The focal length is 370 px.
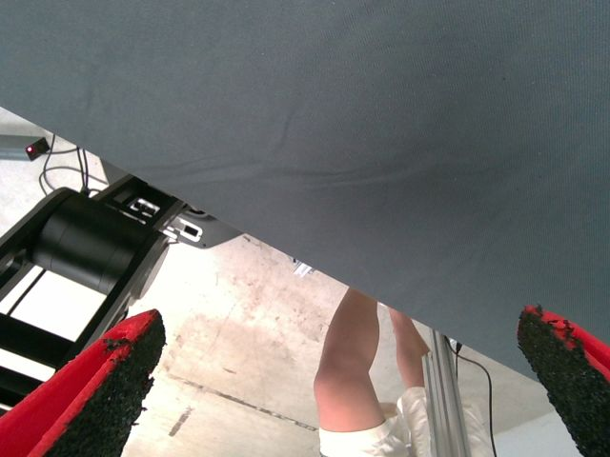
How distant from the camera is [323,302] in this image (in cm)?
173.1

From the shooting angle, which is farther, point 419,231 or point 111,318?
point 111,318

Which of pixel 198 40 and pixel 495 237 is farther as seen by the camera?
pixel 495 237

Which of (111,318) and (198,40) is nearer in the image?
(198,40)

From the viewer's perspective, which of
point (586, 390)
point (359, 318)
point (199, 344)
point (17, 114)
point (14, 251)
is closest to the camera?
point (586, 390)

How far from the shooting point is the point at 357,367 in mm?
882

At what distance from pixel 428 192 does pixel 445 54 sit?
86 millimetres

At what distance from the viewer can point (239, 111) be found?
228 millimetres

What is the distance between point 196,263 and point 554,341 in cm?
169.7

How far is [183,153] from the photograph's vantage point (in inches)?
9.88

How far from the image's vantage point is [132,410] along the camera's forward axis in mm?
81

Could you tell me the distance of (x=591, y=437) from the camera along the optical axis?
0.237ft

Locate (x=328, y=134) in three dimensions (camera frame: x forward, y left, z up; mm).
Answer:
(230, -11, 56)

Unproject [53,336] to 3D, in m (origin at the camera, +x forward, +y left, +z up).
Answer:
(0.432, 0.307, -0.135)

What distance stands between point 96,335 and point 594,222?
0.52 meters

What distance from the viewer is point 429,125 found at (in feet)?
0.71

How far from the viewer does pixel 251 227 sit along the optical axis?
284mm

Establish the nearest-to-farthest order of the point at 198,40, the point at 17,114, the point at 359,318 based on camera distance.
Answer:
the point at 198,40 < the point at 17,114 < the point at 359,318

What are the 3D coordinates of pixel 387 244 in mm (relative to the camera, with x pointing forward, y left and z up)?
(276, -58, -16)

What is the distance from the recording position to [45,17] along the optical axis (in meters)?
0.21

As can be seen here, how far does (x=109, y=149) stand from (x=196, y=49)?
0.10 m

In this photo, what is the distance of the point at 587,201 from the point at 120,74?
1.001 ft

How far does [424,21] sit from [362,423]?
833mm
